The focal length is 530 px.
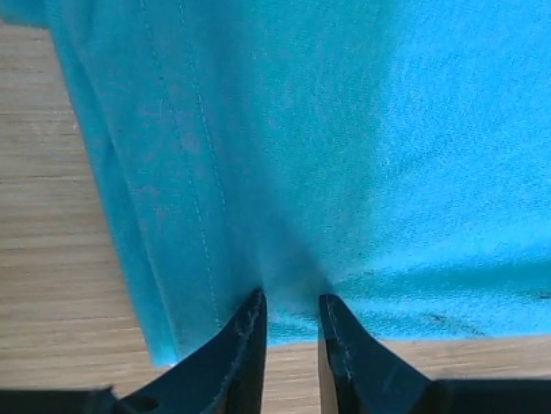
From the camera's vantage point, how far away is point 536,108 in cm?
11.9

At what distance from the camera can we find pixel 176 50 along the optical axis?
0.347ft

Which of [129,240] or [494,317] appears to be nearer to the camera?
[129,240]

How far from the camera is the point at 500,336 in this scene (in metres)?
0.172

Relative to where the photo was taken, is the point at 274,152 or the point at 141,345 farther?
the point at 141,345

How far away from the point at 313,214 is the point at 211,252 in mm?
28

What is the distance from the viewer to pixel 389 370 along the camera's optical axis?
8.9cm

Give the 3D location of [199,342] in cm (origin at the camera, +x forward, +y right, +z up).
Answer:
(15.8, -2.3, -4.1)

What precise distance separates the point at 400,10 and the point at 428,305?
0.289 feet

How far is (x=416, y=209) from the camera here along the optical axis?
13.5 centimetres

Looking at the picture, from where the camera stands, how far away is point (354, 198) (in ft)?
0.432

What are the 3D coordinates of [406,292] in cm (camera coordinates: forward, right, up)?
(15.2, 3.8, -2.5)

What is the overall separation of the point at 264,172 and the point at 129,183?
0.031 metres

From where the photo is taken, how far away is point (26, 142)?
0.378 feet

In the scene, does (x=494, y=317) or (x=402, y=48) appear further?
(x=494, y=317)

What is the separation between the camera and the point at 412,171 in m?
0.128

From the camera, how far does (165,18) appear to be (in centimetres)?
10.2

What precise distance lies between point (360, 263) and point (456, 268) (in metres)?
0.029

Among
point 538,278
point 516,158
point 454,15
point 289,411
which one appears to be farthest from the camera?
point 289,411

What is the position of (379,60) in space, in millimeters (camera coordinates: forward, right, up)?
(110, 22, 30)

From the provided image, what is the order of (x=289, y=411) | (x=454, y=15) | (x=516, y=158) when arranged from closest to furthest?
1. (x=454, y=15)
2. (x=516, y=158)
3. (x=289, y=411)

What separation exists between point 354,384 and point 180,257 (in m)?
0.068

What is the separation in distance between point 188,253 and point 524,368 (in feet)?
0.438
